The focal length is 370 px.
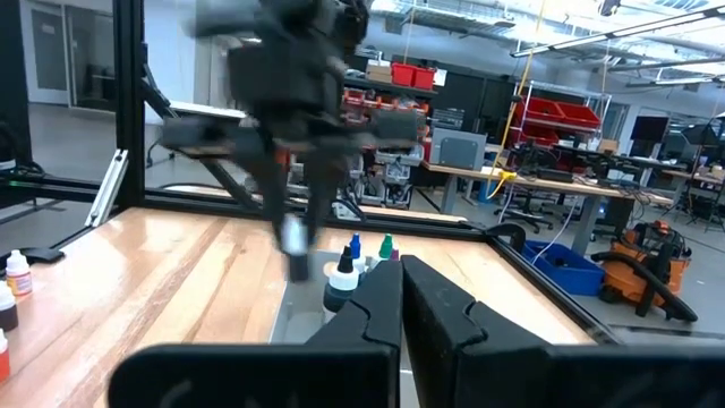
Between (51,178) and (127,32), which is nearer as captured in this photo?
(127,32)

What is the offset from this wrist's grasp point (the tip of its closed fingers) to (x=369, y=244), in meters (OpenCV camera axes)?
(0.000, 0.052, 0.581)

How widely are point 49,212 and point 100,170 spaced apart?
0.542 m

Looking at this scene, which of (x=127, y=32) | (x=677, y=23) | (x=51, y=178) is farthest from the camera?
(x=677, y=23)

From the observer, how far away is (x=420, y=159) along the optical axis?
90.21 inches

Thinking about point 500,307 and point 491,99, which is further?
point 491,99

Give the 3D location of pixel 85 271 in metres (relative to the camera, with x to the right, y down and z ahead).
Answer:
(-0.351, 0.082, 0.456)

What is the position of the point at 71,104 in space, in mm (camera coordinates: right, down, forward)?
(-3666, -1274, 4538)

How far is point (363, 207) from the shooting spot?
0.848 m

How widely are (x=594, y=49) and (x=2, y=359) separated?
20.081 ft

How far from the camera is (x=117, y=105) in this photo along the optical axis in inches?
25.01

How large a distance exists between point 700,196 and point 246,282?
6.107 m

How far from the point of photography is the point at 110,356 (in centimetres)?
32.9

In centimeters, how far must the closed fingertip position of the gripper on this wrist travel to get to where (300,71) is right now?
13.8

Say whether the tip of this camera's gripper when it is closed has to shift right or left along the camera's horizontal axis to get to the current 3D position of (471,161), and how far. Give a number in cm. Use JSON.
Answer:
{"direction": "right", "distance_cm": 66.9}

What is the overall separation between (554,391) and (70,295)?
515 mm

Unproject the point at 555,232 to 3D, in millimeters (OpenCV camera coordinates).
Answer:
(1890, 261, 3603)

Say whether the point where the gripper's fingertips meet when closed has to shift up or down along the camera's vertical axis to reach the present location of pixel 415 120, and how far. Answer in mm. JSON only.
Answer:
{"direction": "up", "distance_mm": 74}

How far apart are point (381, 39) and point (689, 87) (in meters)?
4.182

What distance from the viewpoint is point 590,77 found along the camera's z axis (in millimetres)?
5011

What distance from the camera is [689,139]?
4232 millimetres

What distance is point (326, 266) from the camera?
42.5 cm

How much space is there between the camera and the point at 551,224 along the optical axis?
375.5cm

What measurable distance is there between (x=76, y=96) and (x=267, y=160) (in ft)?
18.772

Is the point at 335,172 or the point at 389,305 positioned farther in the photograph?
the point at 335,172

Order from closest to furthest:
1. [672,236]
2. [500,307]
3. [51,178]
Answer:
1. [500,307]
2. [51,178]
3. [672,236]

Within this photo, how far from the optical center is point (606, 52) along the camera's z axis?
483.2 centimetres
